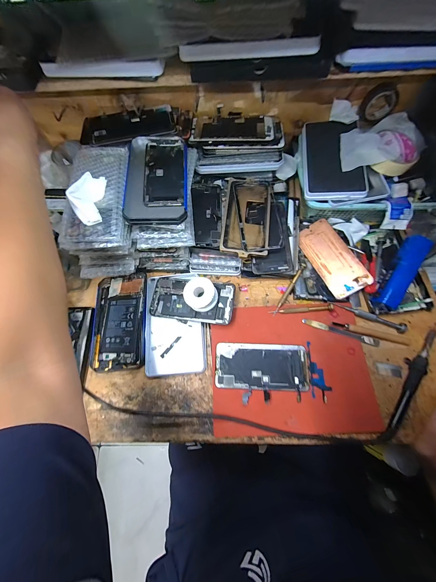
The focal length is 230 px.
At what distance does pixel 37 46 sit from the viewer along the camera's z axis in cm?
33.3

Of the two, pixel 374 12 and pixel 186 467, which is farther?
pixel 186 467

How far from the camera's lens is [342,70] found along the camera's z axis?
1.050 ft

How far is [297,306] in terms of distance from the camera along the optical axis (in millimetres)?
409

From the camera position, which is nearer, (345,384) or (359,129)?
(345,384)

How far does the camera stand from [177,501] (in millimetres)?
422

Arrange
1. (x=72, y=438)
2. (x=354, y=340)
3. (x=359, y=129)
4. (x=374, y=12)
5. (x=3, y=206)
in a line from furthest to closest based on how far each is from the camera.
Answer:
(x=359, y=129) > (x=354, y=340) > (x=374, y=12) > (x=3, y=206) > (x=72, y=438)

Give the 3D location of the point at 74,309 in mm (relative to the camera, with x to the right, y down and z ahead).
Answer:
(-267, 35, 419)

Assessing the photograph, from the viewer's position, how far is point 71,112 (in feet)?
1.397

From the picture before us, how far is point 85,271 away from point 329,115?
21.01 inches

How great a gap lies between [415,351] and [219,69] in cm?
52.4

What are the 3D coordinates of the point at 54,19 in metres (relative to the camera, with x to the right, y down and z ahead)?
(-0.239, -0.397, 0.330)

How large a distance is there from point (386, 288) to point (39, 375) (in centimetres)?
47.8

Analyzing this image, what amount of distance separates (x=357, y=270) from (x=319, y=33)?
0.326 meters

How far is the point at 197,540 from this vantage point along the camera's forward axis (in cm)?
36.8

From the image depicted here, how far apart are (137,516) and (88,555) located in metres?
0.950

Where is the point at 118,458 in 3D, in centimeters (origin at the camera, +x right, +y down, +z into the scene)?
(-39.6, 66.9, 90.2)

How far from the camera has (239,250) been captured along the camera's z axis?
0.397m

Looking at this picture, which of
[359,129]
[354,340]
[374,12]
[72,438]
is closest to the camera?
[72,438]

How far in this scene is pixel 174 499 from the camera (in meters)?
0.433

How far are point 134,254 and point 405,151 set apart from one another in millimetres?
522

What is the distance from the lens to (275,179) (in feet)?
1.587
